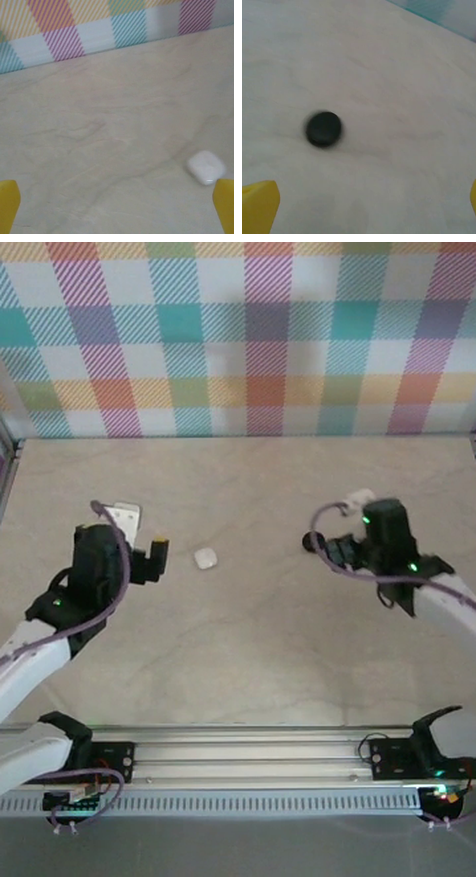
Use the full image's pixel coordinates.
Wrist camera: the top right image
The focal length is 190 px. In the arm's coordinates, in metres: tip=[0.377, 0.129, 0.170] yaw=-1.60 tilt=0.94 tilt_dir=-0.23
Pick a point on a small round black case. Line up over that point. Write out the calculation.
Small round black case: pixel (323, 129)
Where the gripper would land: (340, 202)
Error right in the image ≈ -0.029 m
Error up in the image ≈ 0.084 m
Image right, in the arm's axes = (cos(yaw), sin(yaw)) = (cos(-1.60), sin(-1.60)) = (-0.029, -1.000)
Image up, in the arm's axes = (-sin(yaw), cos(yaw)) = (1.000, -0.029)
Move = error right · image right + error up · image up = -0.029 · (-0.029, -1.000) + 0.084 · (1.000, -0.029) = (0.085, 0.027) m
Target = tip + move = (0.377, 0.129) + (0.085, 0.027) = (0.462, 0.156) m
Length of the move = √(0.085² + 0.027²) = 0.089 m
Lined up to begin with (within 0.02 m)? 0.089 ≥ 0.02, so no
